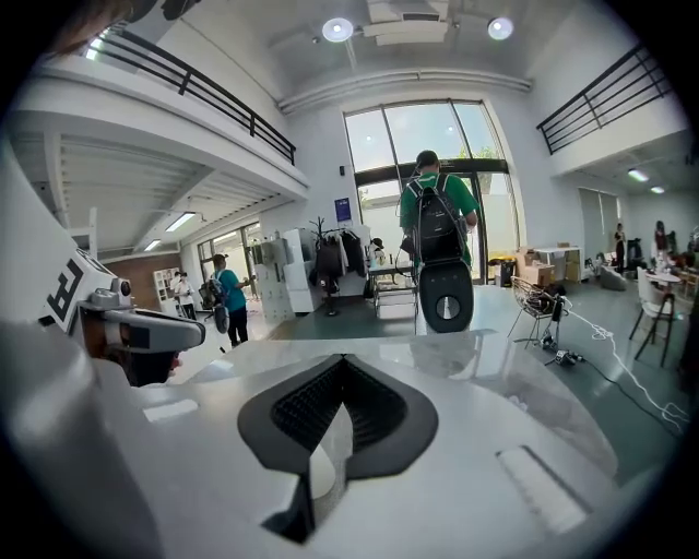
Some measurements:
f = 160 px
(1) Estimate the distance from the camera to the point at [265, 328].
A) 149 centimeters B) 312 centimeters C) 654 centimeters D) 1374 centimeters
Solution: B
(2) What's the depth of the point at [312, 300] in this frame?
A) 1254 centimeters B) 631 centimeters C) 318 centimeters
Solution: C
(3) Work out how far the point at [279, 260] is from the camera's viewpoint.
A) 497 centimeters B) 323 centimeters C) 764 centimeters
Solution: B
